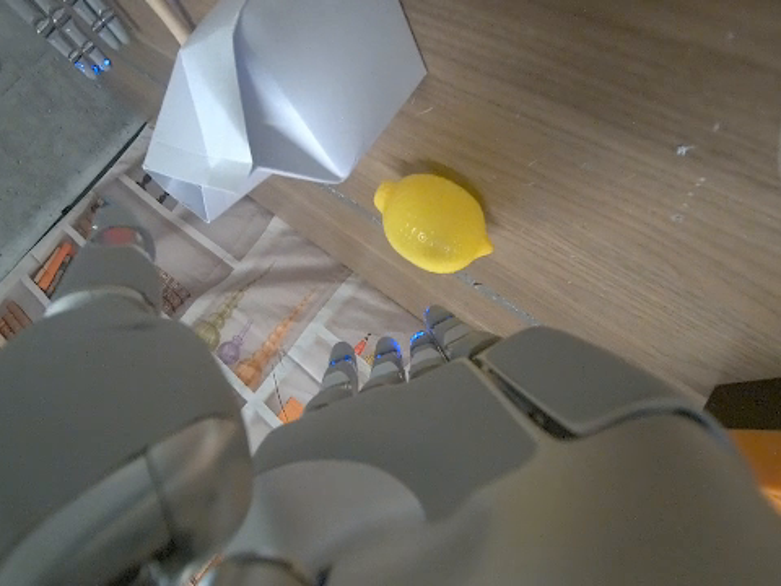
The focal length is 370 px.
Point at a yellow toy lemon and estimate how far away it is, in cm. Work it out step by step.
Pixel: (431, 212)
Opposite edges: (388, 238), (479, 206)
Size in the image = sqrt((479 - 388)^2 + (238 - 206)^2) = 96 px
Physical size ≈ 6.3 cm
Depth = focal length * physical size / size in the image = 370 * 6.3 / 96 = 24.3 cm
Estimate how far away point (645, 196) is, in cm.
16.8
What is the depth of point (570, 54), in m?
0.142
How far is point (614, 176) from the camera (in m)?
0.171
